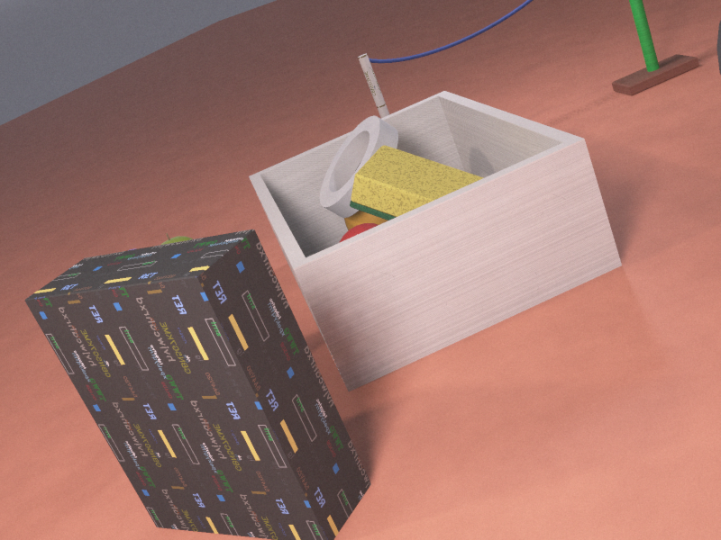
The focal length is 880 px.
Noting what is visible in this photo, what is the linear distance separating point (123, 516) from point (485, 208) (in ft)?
1.249

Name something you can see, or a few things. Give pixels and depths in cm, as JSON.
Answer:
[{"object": "box", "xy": [205, 388], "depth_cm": 54.4}]

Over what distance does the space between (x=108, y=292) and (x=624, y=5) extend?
1456mm

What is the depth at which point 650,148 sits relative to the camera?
38.72 inches

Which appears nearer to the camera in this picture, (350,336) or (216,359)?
(216,359)

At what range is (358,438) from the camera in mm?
670

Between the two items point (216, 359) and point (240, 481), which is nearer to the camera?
point (216, 359)

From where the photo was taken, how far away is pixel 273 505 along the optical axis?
1.883ft

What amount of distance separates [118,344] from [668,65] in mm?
911

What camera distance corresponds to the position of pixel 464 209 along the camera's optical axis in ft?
2.346

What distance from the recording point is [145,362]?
1.840 feet

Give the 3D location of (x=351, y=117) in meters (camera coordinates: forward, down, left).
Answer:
(1.739, -0.302, 0.019)

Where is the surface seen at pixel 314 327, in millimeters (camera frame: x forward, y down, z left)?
(889, 58, 47)

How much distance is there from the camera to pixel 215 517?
615mm

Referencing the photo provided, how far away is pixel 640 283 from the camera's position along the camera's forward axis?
721 millimetres

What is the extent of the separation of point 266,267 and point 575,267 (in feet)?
1.048

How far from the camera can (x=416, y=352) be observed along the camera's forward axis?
74.4 centimetres

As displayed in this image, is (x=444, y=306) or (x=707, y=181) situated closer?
(x=444, y=306)
